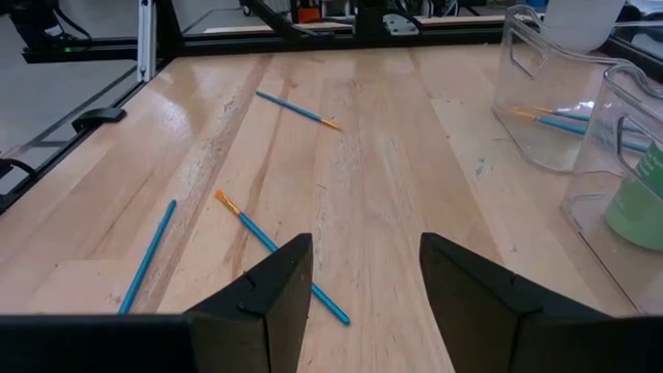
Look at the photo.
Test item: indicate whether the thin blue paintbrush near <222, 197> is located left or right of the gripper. left
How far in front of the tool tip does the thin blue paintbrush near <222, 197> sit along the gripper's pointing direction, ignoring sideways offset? roughly 18.3 cm
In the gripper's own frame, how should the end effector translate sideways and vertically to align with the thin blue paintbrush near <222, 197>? left: 11.2 cm / down: 5.7 cm
